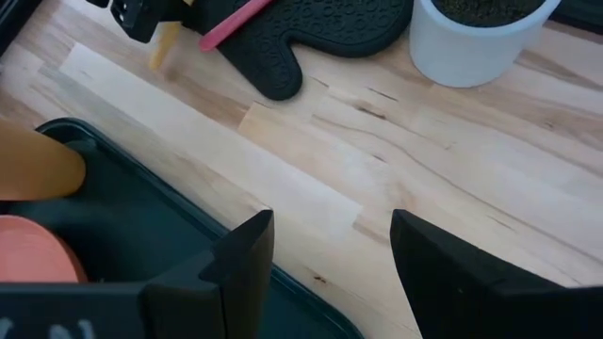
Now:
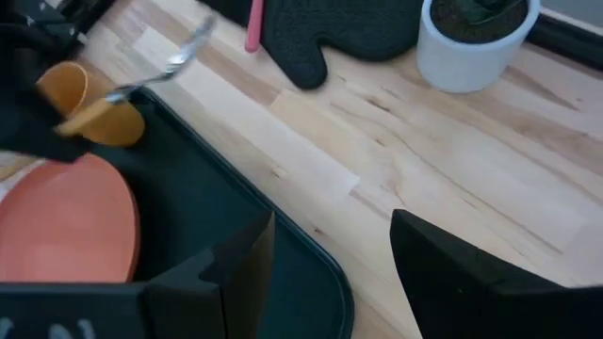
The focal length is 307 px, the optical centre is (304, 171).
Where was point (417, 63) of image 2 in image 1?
[412, 56]
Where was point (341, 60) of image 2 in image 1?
[318, 61]
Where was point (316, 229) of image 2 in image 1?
[315, 276]
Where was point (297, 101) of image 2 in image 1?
[271, 117]
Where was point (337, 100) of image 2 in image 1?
[320, 110]
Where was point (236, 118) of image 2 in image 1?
[199, 145]
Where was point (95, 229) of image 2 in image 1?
hidden
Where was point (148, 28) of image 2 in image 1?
[76, 45]
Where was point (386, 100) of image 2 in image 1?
[380, 104]
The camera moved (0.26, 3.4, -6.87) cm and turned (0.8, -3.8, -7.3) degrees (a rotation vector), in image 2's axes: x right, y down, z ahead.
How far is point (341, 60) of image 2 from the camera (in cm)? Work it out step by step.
Same point in image 1: (318, 61)
Lens distortion: small
With the camera's turn undone = (318, 61) rotated by (-0.8, 3.8, 7.3) degrees = (352, 69)
Disparity in x = 352 - 341 = 11 px
Pixels from centre = 352 - 304 = 48 px
Depth = (focal length * move right - pixels from centre * move ahead) / disparity = (307 * 0.26 - 48 * (-6.87)) / 11 = (79.82 - (-329.76)) / 11 = 409.58 / 11 = 37.2 cm
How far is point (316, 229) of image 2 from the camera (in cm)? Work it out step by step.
Same point in image 1: (315, 276)
Lens distortion: small
With the camera's turn undone = (315, 276) rotated by (-0.8, 3.8, 7.3) degrees = (322, 283)
Disparity in y = 283 - 229 = 54 px
Pixels from centre = 283 - 171 = 112 px
Depth = (focal length * move down - pixels from centre * move ahead) / disparity = (307 * 3.4 - 112 * (-6.87)) / 54 = (1043.8 - (-769.44)) / 54 = 1813.24 / 54 = 33.6 cm
